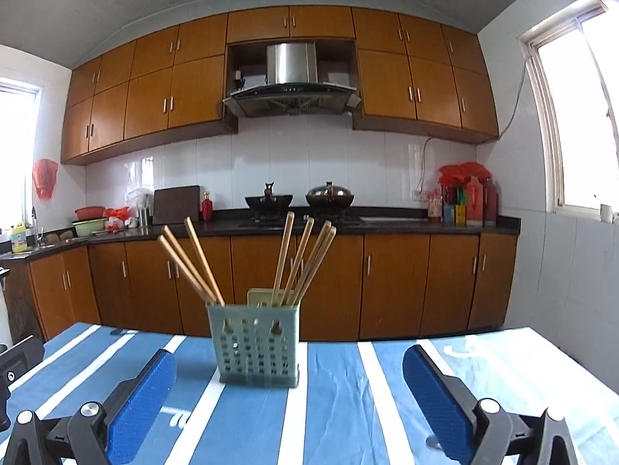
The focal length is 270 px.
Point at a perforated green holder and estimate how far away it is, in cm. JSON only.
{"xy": [254, 338], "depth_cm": 38.8}
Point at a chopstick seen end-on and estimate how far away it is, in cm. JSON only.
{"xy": [220, 300], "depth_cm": 37.5}
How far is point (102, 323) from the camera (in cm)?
178.2
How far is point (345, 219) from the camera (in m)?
1.781
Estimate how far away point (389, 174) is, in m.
1.946
